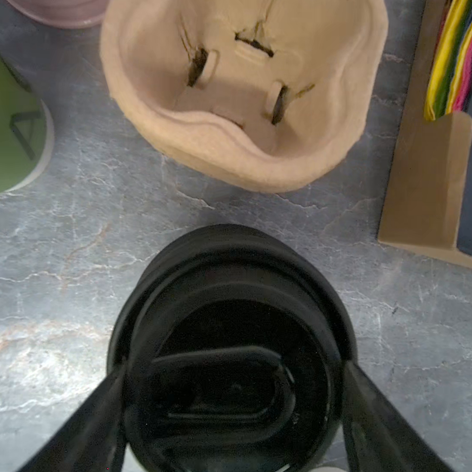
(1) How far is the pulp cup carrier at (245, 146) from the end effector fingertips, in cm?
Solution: About 7.7 cm
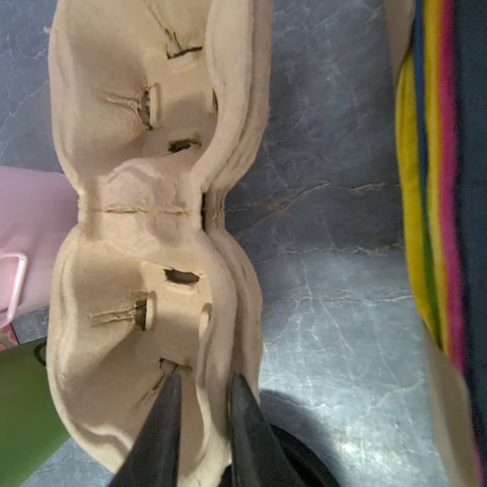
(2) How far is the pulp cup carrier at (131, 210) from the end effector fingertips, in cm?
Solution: About 6.9 cm
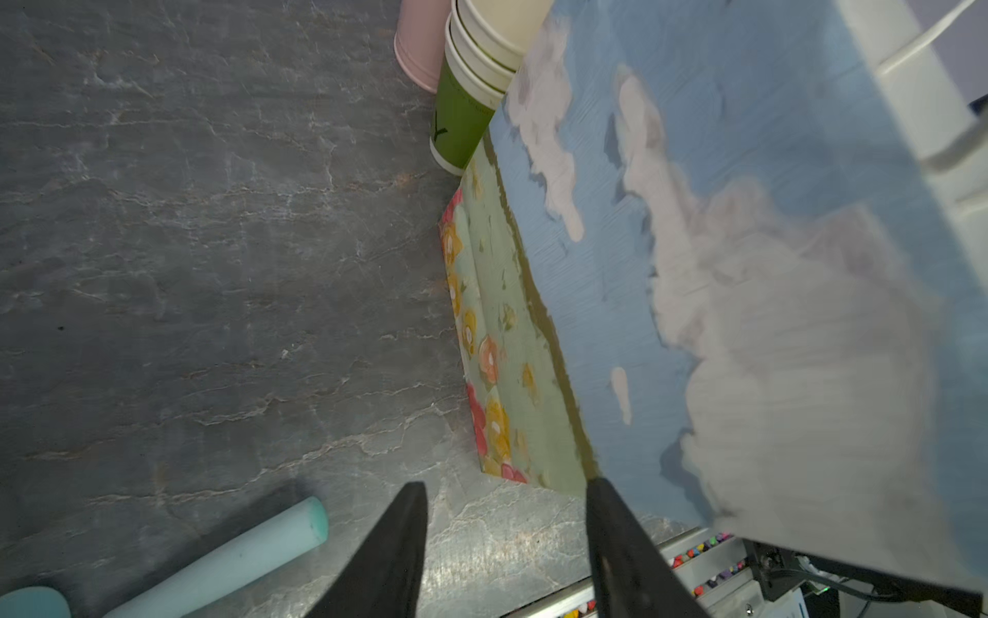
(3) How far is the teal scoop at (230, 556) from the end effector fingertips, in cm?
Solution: About 19.1 cm
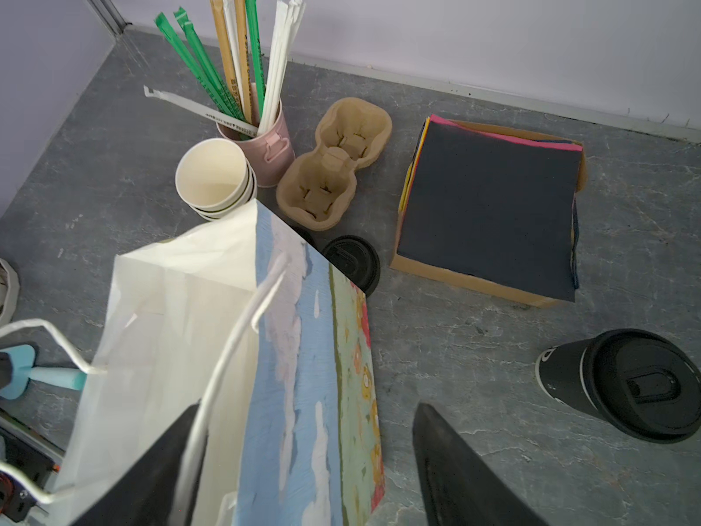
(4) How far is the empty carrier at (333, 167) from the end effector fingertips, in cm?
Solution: About 38.1 cm
